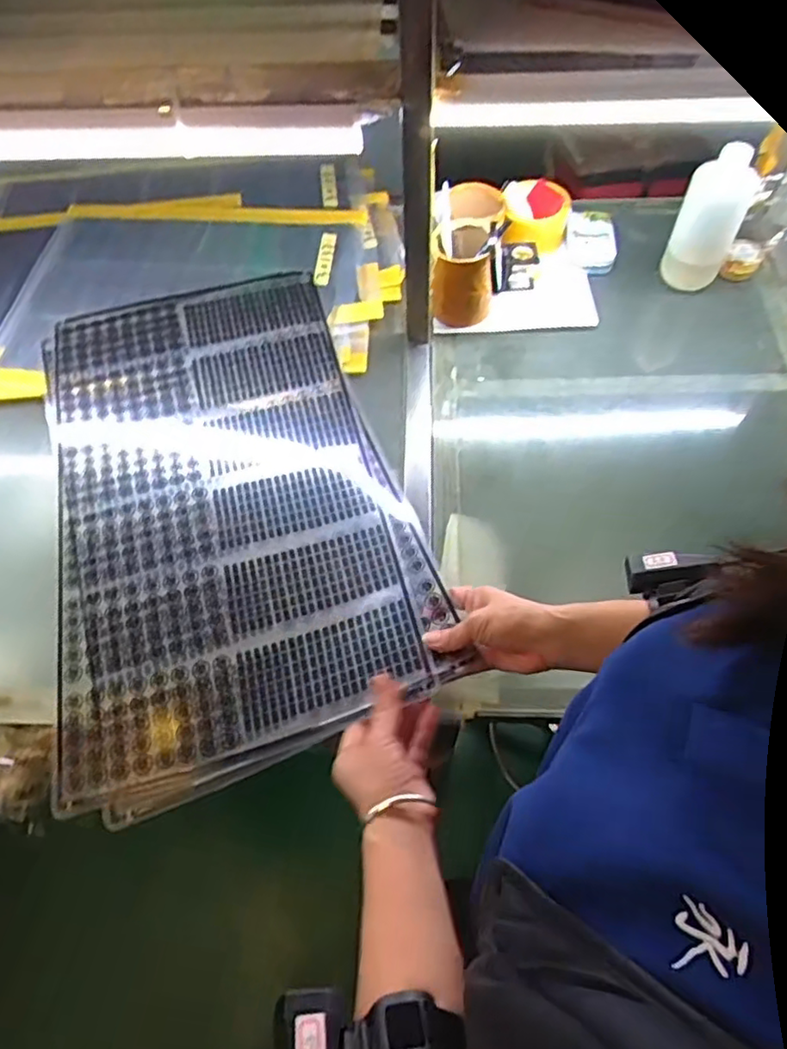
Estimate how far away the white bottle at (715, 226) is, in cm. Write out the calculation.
Endpoints: (742, 141), (681, 292)
Real size ≈ 20.0 cm
Size in the image = √((742 − 681)² + (292 − 141)²) = 163 px
Focal length ≈ 630 px
Distance = focal length × real size / size in the image = 630 × 20.0 / 163 = 77.3 cm
